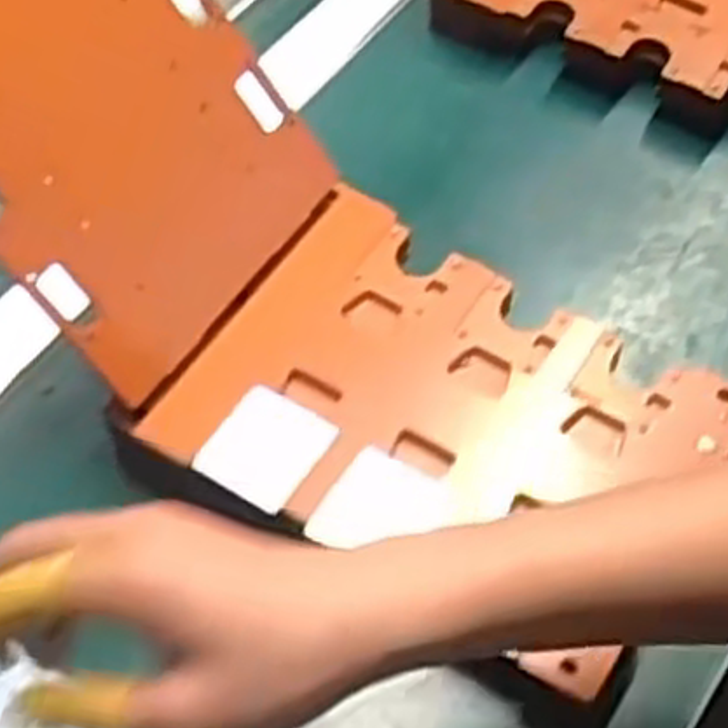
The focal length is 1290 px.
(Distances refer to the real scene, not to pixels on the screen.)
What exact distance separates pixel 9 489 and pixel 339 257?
0.612 feet

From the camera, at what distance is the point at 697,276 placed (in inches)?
25.74

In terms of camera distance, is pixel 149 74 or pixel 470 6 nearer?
pixel 149 74

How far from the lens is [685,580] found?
0.428 meters

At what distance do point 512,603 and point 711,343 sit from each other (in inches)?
10.52

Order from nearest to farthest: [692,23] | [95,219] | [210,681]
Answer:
[210,681] → [95,219] → [692,23]

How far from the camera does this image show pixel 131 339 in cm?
56.8

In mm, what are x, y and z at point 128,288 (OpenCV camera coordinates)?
(-103, -33, 576)

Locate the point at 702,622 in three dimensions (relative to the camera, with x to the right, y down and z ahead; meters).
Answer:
(0.117, 0.089, 0.440)

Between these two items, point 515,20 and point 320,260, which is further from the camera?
point 515,20

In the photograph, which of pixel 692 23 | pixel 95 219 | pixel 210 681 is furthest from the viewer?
pixel 692 23

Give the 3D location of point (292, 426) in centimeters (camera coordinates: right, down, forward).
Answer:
(-3.2, 2.8, 57.9)

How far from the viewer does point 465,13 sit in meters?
0.721

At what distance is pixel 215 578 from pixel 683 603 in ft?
0.512

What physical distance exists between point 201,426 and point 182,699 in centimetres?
19.6

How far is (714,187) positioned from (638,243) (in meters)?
0.057

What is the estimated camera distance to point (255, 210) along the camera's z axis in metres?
0.611

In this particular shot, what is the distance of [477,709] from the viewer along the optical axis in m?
0.551

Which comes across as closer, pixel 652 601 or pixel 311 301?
pixel 652 601

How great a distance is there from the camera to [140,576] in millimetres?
406

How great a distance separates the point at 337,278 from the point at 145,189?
0.099 metres

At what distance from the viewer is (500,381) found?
0.593m

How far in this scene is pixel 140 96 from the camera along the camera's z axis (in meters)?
0.581
